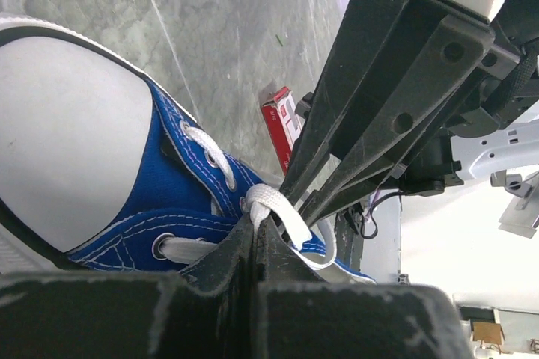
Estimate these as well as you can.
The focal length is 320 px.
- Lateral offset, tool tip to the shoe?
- Left 4.4 centimeters.
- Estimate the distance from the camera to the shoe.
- Roughly 9.5 centimeters.
